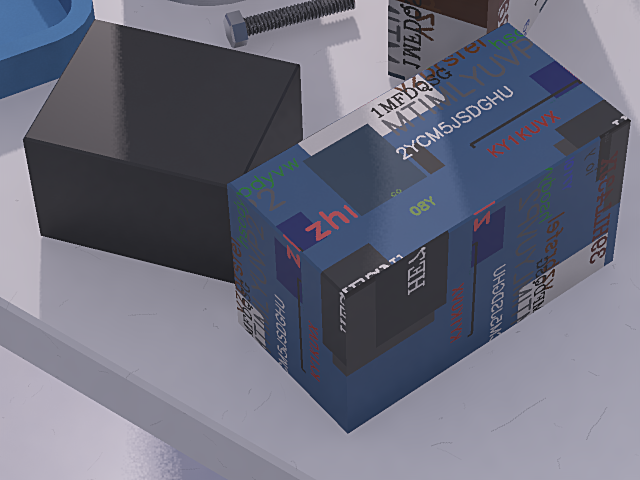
The estimated depth of the box at (156,144) from the camera is 0.712 metres.
The distance between the lens and pixel (112,279) is 0.741 metres.
The distance separating pixel (339,262) and the bolt at (279,18) is roughly 0.194 metres.
The bolt at (279,18) lies at roughly 0.816 metres from the camera.
